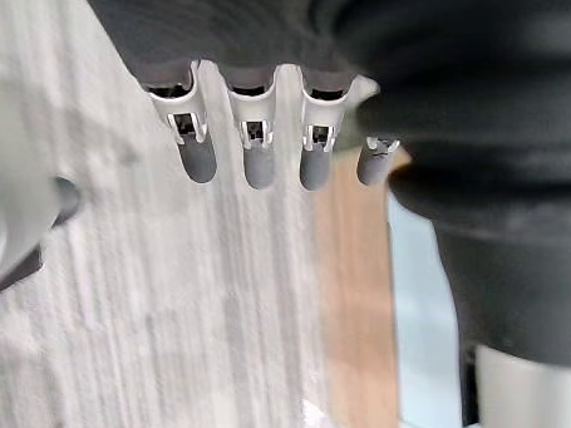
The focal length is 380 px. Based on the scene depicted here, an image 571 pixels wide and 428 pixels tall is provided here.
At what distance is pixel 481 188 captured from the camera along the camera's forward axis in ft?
0.207

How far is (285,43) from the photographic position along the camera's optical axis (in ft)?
0.297

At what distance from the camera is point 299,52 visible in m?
0.095

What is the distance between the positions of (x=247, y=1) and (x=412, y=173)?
4.7cm

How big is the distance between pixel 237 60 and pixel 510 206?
75 millimetres

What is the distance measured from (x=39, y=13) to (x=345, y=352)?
26.45 inches

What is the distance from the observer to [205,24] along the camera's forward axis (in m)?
0.087

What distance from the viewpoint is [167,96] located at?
12.7 cm

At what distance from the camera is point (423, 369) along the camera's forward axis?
0.504m

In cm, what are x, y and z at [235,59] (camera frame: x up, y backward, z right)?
(3.9, -10.2, -1.3)

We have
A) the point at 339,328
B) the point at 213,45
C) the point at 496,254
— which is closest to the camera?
the point at 496,254

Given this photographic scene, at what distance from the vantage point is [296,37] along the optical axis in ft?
0.282

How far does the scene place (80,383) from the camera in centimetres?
50.7

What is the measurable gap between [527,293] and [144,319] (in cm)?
56.1

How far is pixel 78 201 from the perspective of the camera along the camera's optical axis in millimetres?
511

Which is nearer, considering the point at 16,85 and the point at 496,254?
the point at 496,254

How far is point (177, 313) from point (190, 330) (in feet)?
0.114

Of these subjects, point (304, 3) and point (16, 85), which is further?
point (16, 85)

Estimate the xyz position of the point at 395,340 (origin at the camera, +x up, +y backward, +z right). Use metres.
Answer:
(-0.194, -0.561, 0.169)

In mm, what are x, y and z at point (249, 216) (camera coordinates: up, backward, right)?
(-5, -627, -60)

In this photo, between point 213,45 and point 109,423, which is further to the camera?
point 109,423

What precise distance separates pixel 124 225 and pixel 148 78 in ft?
1.527

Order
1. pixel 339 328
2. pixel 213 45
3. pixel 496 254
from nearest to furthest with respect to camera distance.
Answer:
pixel 496 254 → pixel 213 45 → pixel 339 328
